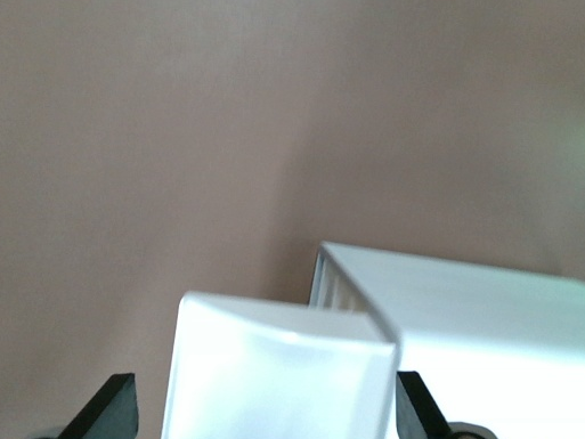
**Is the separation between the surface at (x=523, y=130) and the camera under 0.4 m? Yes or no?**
no

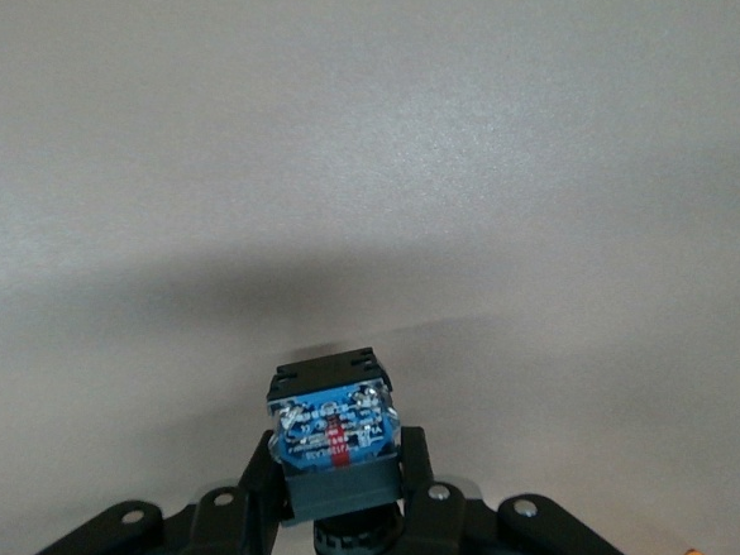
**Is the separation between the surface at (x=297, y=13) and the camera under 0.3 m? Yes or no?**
yes

